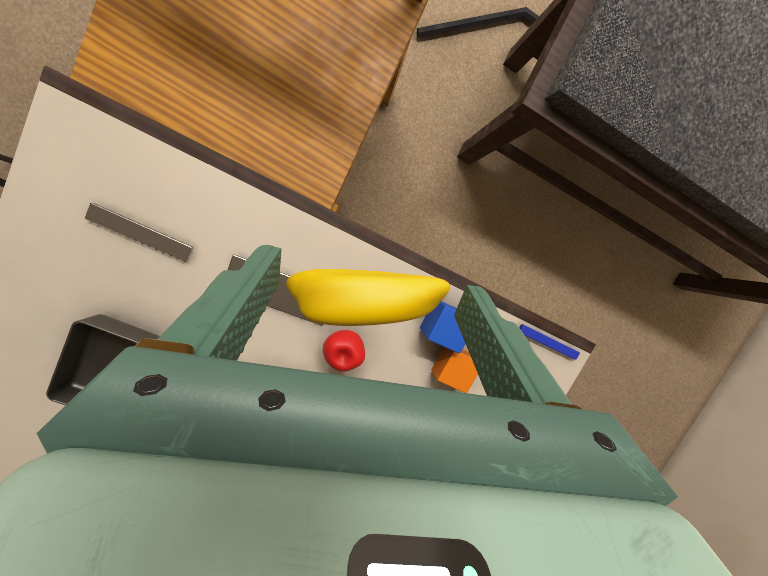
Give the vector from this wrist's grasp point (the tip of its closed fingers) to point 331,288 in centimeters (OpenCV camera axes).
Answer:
(-2.0, 0.2, -0.6)

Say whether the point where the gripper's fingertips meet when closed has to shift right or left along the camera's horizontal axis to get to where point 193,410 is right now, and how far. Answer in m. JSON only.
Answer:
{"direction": "left", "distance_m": 0.027}

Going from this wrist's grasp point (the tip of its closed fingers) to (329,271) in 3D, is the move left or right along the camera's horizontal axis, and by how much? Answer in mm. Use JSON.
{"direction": "left", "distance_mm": 24}

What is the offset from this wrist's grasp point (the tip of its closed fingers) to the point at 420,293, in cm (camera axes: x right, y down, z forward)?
(2.3, 0.5, 0.0)

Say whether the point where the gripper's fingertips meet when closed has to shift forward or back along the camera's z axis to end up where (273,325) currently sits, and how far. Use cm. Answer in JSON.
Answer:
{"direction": "forward", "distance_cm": 26.0}

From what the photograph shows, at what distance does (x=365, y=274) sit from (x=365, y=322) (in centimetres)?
2.5

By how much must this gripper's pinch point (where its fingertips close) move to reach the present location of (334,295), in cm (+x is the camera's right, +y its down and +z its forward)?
(-1.9, 0.6, -0.7)

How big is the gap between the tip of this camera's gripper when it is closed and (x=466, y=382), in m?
0.325

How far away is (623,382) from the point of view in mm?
1412

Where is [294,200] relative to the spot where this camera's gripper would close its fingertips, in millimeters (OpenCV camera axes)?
(-110, -110, 235)

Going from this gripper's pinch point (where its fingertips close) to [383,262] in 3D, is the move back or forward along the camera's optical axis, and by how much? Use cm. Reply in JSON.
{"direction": "forward", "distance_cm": 26.2}

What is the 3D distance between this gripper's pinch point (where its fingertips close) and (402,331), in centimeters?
29.2

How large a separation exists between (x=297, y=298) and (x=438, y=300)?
7.4 cm

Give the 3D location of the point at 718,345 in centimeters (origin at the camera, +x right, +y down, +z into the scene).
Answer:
(159.4, 27.4, 143.8)

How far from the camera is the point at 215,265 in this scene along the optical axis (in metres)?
0.390

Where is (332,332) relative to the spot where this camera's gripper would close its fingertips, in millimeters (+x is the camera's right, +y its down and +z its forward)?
(-67, 65, 271)

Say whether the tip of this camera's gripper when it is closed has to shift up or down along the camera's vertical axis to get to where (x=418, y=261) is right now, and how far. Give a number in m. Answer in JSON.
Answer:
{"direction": "up", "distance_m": 0.035}

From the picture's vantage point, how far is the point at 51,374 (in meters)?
0.390

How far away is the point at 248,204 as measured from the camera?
1.252ft
